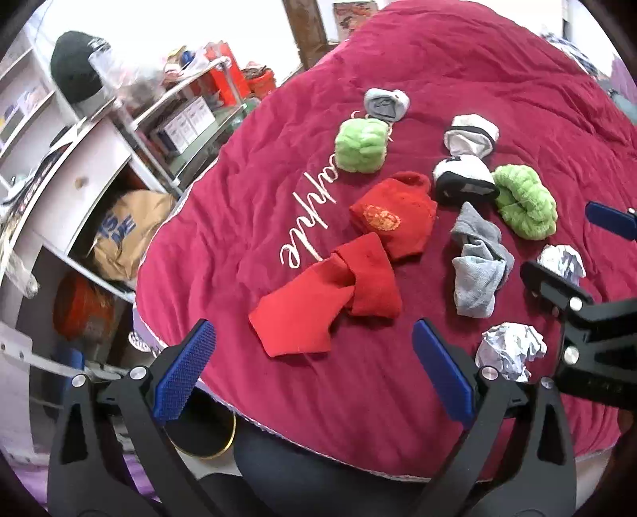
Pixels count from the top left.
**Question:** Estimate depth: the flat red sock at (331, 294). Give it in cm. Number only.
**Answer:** 18.5

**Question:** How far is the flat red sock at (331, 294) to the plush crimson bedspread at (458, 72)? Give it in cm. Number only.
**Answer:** 61.2

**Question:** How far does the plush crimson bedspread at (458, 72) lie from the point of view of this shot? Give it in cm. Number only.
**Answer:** 38.6

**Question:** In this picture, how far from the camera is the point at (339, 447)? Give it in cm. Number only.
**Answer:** 15.3

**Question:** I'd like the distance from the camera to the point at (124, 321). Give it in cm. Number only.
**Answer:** 85.6

